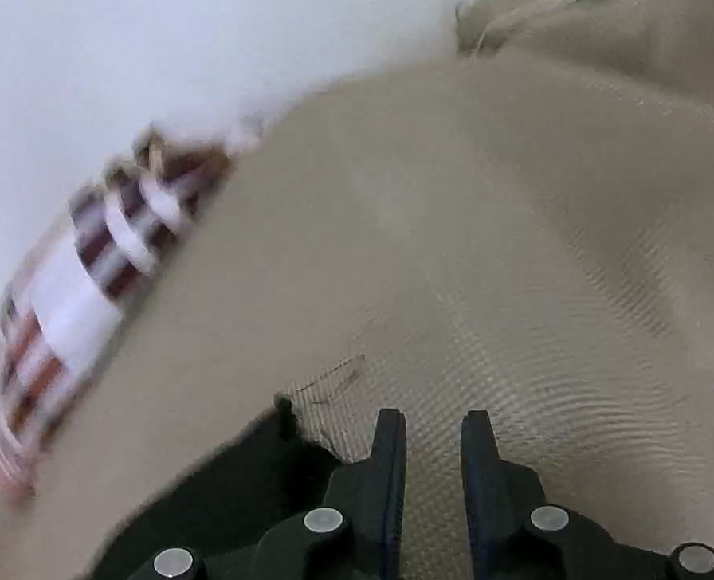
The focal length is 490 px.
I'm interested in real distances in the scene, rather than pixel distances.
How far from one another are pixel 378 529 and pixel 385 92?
0.339 m

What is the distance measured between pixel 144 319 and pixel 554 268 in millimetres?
431

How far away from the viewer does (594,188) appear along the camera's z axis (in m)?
0.175

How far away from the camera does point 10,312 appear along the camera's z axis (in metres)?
0.621

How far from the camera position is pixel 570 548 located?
64mm

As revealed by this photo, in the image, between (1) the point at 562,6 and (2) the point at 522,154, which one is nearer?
(2) the point at 522,154

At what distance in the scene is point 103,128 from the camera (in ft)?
1.811

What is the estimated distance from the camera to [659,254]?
0.144 m

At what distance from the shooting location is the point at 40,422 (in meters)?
0.523

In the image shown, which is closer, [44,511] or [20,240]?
[44,511]

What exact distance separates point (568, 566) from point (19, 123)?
0.715 metres

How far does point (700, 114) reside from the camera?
16.2 centimetres

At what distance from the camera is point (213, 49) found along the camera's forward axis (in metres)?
0.527

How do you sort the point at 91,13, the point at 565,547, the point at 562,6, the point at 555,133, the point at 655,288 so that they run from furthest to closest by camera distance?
the point at 91,13
the point at 562,6
the point at 555,133
the point at 655,288
the point at 565,547

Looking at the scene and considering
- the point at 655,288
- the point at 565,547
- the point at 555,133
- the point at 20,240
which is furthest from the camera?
the point at 20,240

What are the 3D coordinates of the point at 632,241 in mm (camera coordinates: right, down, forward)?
(96, -18, 153)

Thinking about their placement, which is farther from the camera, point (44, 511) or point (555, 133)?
point (44, 511)

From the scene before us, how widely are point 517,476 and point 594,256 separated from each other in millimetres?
101

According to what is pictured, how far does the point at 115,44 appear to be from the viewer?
0.494 meters

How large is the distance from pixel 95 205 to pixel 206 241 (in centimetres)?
22.6

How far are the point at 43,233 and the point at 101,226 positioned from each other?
188 mm

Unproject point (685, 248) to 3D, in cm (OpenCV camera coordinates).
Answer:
(11.0, -1.5, 13.9)

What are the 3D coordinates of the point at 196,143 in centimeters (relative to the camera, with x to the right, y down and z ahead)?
(-18.5, -16.5, 52.2)
